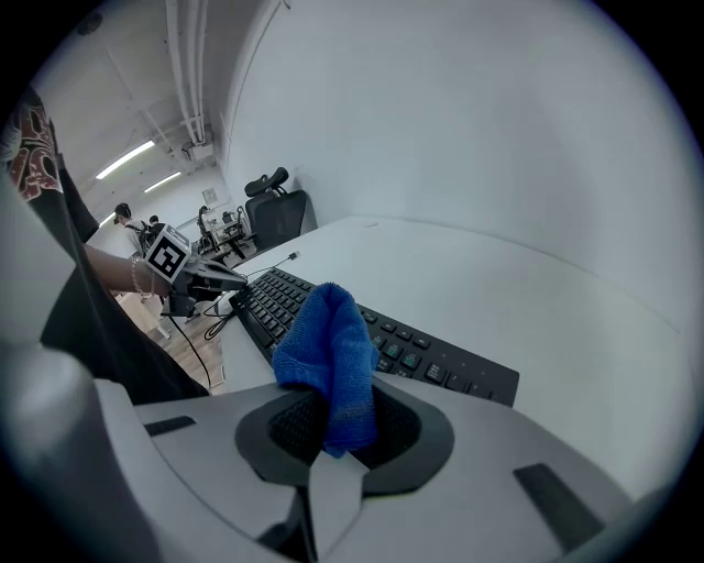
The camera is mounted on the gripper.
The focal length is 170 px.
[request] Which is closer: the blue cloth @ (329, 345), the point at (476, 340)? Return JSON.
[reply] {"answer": "blue cloth @ (329, 345)"}
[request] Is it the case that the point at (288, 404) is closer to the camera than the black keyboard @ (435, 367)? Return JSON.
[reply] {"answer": true}
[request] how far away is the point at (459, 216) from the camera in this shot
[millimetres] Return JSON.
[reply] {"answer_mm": 385}
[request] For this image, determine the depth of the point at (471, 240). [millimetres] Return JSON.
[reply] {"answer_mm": 343}
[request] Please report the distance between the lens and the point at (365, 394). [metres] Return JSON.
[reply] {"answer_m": 0.080}
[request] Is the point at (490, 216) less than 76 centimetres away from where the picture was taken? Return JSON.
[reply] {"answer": true}
